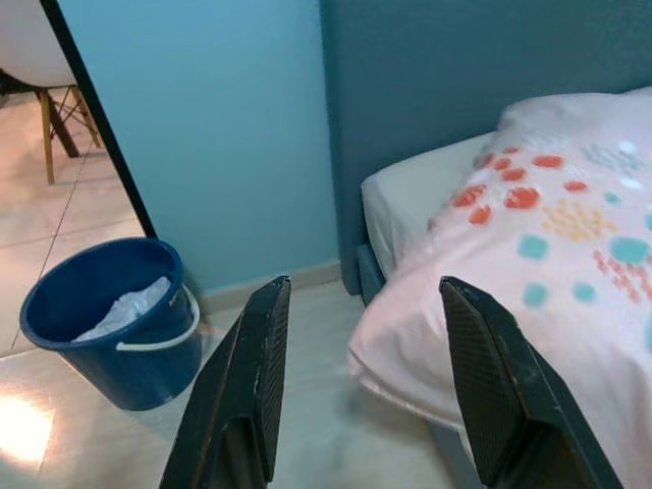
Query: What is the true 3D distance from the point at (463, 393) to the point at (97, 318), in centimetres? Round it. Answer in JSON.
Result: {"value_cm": 102}
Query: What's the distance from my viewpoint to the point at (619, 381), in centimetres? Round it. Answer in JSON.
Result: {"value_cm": 30}
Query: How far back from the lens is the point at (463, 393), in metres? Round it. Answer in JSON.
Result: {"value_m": 0.10}
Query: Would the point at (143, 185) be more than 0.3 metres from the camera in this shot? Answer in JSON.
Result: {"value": true}
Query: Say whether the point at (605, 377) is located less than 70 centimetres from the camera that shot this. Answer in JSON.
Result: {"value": true}
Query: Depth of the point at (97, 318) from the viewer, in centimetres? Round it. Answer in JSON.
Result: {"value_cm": 93}
